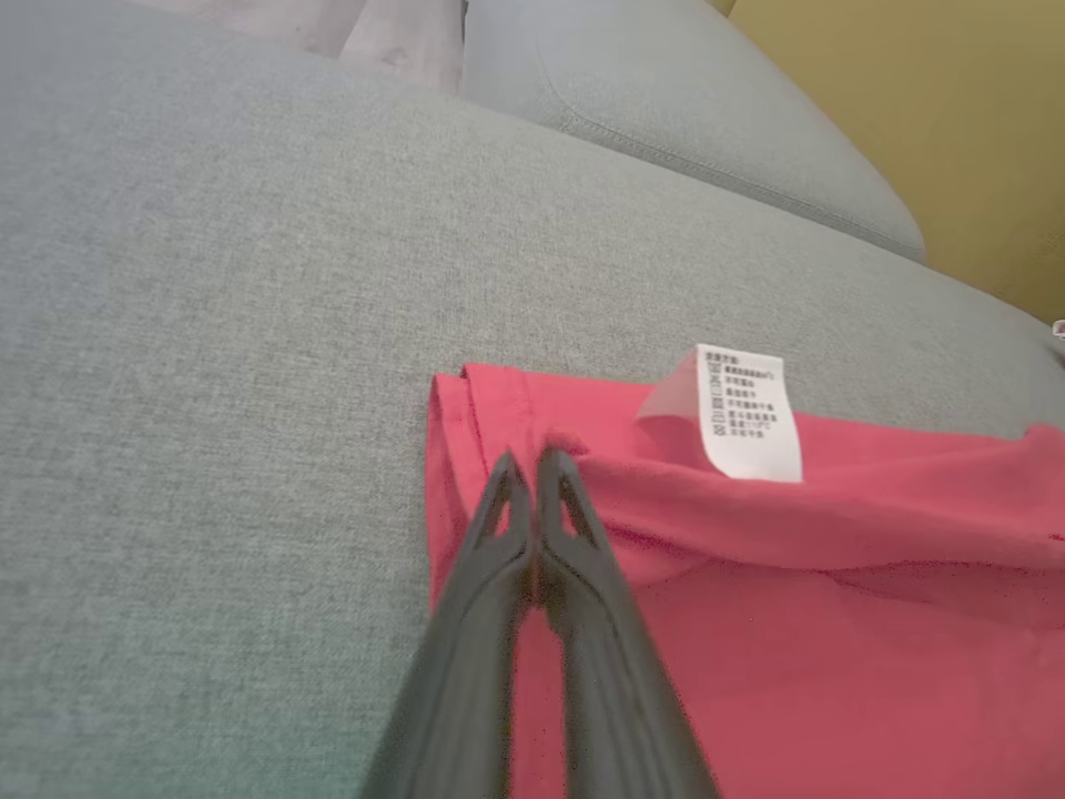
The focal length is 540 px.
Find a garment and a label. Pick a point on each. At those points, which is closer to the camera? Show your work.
Garment: pixel (876, 621), depth ≈ 17.3 cm
Label: pixel (749, 414), depth ≈ 13.1 cm
Comparison: 13.1 < 17.3
Closer to the camera: label
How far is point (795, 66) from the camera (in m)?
1.05
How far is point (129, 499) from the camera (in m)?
0.12
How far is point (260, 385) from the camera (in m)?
0.15
